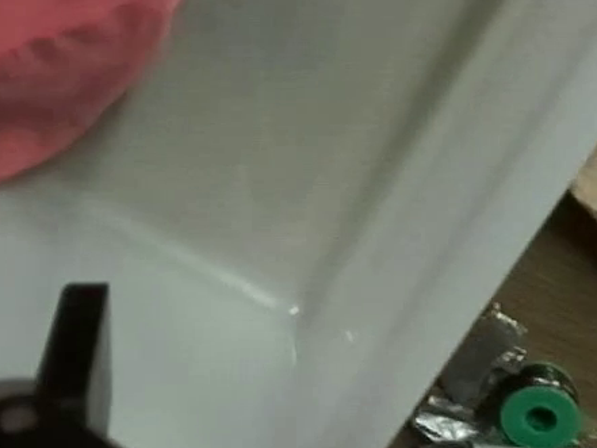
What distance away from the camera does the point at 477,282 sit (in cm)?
26.2

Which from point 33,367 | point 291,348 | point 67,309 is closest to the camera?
point 67,309

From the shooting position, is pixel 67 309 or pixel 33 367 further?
pixel 33 367

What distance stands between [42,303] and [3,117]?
0.067 m

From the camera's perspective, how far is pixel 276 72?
350 mm

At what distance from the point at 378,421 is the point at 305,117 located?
0.387 ft

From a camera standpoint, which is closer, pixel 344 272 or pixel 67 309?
pixel 67 309

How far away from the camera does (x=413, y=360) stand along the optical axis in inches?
10.83

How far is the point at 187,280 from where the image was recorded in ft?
1.227

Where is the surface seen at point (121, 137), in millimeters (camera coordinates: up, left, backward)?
(33, 67, -367)

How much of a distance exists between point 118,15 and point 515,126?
0.120 m

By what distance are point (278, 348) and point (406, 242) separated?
0.236ft

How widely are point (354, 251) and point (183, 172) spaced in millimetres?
69

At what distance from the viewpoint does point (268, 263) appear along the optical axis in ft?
1.243

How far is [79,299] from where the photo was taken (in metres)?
0.146

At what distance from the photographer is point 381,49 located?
0.341m

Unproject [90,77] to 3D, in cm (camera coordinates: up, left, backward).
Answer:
(4.8, 6.9, -31.9)

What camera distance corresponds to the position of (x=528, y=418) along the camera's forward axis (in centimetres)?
67.3

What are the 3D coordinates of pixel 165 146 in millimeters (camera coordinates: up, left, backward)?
(29, 50, -366)

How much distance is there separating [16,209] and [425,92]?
0.154 meters

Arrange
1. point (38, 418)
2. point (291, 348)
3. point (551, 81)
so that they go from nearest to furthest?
point (38, 418) → point (551, 81) → point (291, 348)

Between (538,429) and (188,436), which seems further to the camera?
(538,429)

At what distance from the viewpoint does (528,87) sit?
259mm
